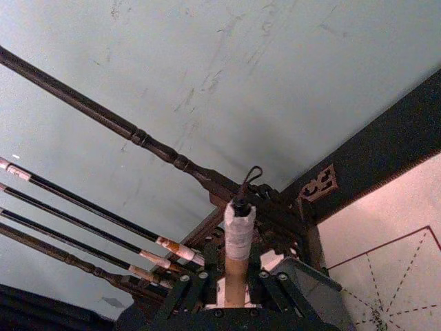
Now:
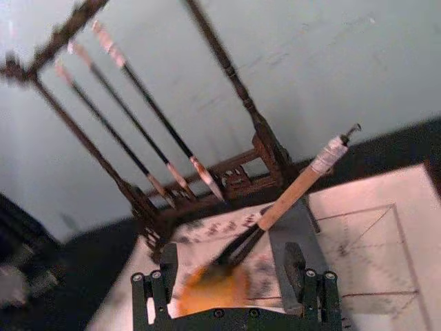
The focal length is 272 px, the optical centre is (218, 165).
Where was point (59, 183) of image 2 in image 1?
[85, 274]
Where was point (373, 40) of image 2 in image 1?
[311, 8]
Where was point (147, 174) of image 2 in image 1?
[127, 267]
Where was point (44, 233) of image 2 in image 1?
[98, 318]
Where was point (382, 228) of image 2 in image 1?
[424, 272]
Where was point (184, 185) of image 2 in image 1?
[169, 266]
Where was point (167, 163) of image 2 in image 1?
[140, 252]
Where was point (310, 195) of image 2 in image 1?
[318, 227]
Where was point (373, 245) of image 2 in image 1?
[420, 306]
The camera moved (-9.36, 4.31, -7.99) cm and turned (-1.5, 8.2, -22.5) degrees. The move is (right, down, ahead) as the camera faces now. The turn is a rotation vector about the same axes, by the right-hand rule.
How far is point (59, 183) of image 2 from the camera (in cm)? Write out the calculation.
In image 1: (85, 274)
Lens distortion: small
With the camera's turn undone = (85, 274) rotated by (1.5, -8.2, 22.5) degrees = (0, 204)
Shift in x = 0 - 59 = -59 px
Pixels from centre = 0 - 218 = -218 px
Depth = (focal length * move right - pixels from centre * move ahead) / shift = (272 * (-9.36) - (-218) * (-7.99)) / (-59) = (-2545.92 - 1741.82) / (-59) = -4287.74 / (-59) = 72.7 cm
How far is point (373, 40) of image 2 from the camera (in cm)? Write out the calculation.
In image 1: (311, 8)
Lens distortion: small
With the camera's turn undone = (311, 8) rotated by (1.5, -8.2, 22.5) degrees = (323, 46)
Shift in x = 323 - 373 = -50 px
Pixels from centre = 323 - 218 = 105 px
Depth = (focal length * move right - pixels from centre * move ahead) / shift = (272 * (-9.36) - 105 * (-7.99)) / (-50) = (-2545.92 - (-838.95)) / (-50) = -1706.97 / (-50) = 34.1 cm
